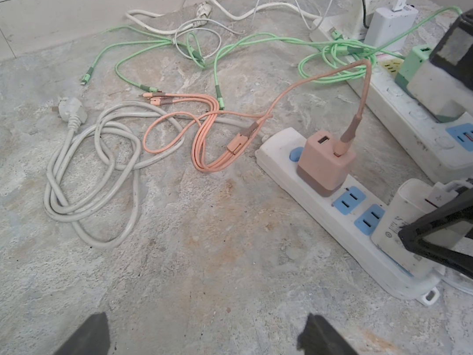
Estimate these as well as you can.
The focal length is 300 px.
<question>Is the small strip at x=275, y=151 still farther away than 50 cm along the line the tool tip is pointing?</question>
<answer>no</answer>
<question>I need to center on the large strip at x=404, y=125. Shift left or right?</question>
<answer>Hmm, right.</answer>
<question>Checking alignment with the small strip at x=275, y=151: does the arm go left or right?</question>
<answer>Hmm, right.</answer>
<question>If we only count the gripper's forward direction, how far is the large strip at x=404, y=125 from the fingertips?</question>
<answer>The large strip at x=404, y=125 is 10.1 in ahead.</answer>
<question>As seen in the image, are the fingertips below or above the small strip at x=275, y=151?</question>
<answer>The fingertips appear below the small strip at x=275, y=151 in the image.</answer>
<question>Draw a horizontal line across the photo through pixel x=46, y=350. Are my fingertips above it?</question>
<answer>Yes.</answer>
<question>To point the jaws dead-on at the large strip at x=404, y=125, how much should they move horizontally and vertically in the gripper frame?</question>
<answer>It's 9.0 in to the right and 1.6 in down in the gripper's frame.</answer>
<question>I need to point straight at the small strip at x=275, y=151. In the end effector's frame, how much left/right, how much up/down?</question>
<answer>The sideways and vertical offset from the gripper's axis to the small strip at x=275, y=151 is 3.0 in to the right and 2.3 in down.</answer>
